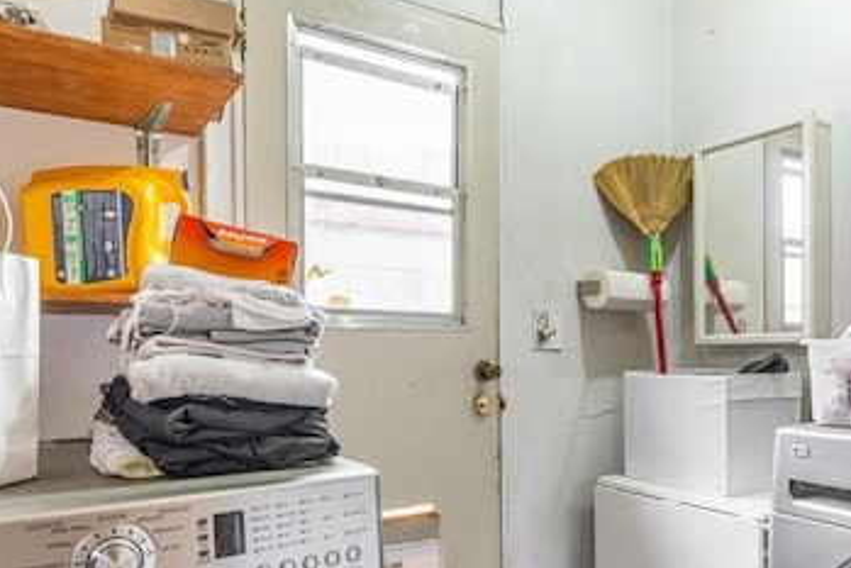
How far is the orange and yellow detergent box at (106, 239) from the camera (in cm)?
121.6
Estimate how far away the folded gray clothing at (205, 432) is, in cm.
91.7
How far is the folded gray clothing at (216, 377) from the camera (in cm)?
90.8
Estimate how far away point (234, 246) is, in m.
1.100
